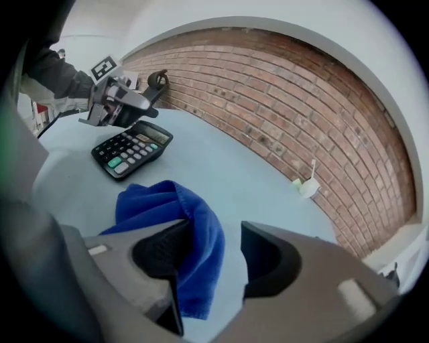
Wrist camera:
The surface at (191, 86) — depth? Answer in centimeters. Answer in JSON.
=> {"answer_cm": 61.5}
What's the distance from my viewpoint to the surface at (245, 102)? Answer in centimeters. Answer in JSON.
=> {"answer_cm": 48.2}
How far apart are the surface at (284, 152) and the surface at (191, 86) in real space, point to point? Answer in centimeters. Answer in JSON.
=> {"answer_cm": 77.1}
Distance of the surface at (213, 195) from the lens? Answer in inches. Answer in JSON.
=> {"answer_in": 8.9}
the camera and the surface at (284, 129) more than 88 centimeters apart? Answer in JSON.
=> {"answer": false}
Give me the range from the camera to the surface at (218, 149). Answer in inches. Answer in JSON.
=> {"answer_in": 15.8}
